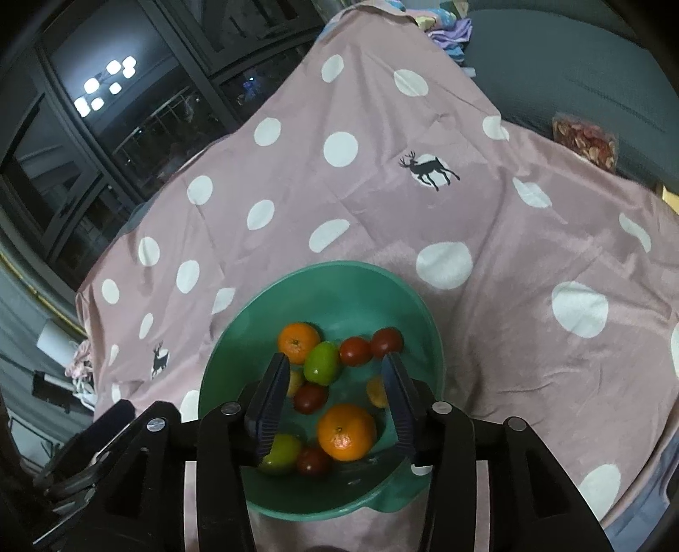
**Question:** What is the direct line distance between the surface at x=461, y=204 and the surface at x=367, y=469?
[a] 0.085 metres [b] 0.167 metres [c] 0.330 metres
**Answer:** [c] 0.330 metres

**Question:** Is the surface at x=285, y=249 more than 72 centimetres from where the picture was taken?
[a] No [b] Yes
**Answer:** [a] No

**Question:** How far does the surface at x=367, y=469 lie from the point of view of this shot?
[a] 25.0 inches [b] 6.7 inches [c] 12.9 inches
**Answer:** [b] 6.7 inches

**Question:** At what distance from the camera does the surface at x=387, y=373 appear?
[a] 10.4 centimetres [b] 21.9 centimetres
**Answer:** [a] 10.4 centimetres

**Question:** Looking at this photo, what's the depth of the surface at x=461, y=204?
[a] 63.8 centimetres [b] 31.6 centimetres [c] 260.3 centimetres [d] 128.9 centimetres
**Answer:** [b] 31.6 centimetres

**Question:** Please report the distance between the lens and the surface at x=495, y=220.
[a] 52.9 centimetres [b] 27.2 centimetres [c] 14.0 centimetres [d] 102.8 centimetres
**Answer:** [b] 27.2 centimetres

